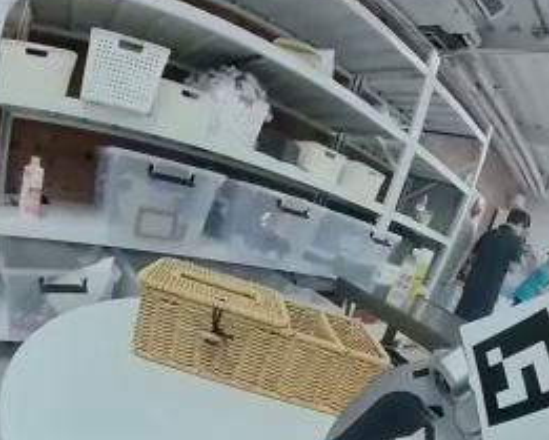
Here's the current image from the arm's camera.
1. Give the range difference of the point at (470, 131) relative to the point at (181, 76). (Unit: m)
0.72 meters.
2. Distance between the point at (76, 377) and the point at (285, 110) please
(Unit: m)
2.06 meters.
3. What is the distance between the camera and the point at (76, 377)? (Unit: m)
0.25 meters.
